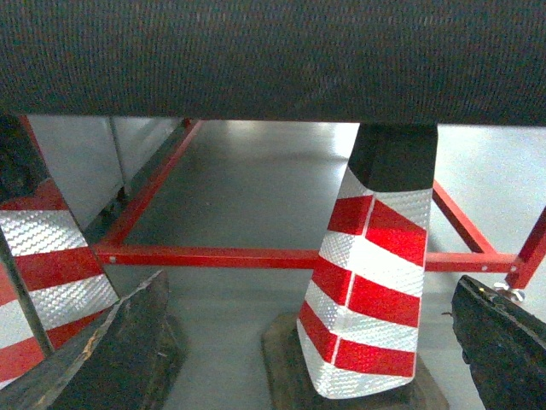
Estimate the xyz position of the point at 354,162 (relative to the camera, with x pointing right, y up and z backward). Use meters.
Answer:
(0.113, 0.078, -0.528)

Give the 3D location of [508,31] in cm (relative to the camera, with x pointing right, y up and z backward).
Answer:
(7.3, 5.8, -10.9)

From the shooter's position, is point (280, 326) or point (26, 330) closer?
point (26, 330)

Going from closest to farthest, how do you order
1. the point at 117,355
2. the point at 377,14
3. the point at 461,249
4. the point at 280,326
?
1. the point at 117,355
2. the point at 377,14
3. the point at 280,326
4. the point at 461,249

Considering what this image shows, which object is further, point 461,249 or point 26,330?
point 461,249

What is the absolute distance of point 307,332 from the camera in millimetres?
715

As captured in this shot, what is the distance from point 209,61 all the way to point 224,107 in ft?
0.072

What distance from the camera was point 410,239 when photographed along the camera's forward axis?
527 mm

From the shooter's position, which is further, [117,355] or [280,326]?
[280,326]

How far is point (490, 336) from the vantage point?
85mm

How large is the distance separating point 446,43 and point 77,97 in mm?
134

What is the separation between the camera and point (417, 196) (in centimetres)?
49.8

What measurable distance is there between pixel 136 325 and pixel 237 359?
2.635 feet

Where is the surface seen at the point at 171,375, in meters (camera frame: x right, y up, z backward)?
(-0.244, -0.364, -0.772)

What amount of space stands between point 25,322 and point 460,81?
57.5cm

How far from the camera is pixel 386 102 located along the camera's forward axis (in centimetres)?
13.1

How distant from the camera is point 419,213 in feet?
1.673

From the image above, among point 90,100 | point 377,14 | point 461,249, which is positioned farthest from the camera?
point 461,249

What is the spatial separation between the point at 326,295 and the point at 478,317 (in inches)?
21.53

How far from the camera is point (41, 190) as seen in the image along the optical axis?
1.641 feet

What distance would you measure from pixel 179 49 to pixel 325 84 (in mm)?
52

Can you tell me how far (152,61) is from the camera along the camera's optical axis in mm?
117

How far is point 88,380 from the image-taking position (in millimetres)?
65
